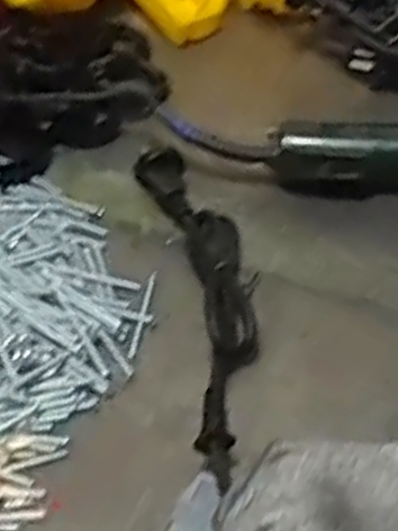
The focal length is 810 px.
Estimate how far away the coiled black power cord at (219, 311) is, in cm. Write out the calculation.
Endpoints: (153, 147), (228, 487)
Actual span ~ 20.1 cm
Span in pixels = sqrt((228 - 153)**2 + (487 - 147)**2) = 348 px
Distance = focal length * actual span / span in pixels = 810 * 20.1 / 348 = 46.8 cm
